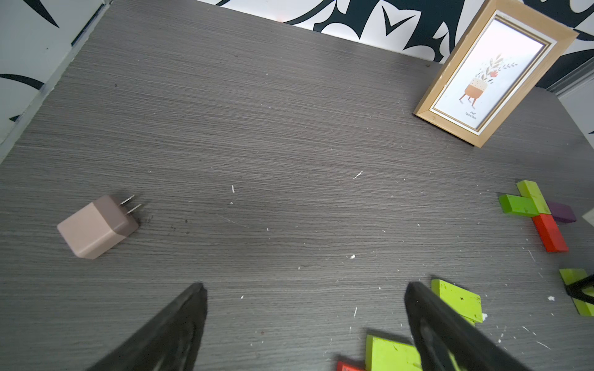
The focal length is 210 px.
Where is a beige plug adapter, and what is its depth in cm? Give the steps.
Position in the image: (91, 231)
Endpoints: (90, 203), (116, 243)
Span in the image = √((116 − 90)² + (243 − 203)²) = 48 px
Physical span ≈ 4.5 cm
Distance from the camera = focal length × physical span / span in the image = 210 × 4.5 / 48 = 19.7 cm
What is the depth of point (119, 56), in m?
0.321
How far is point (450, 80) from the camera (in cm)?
36.3
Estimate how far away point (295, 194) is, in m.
0.284
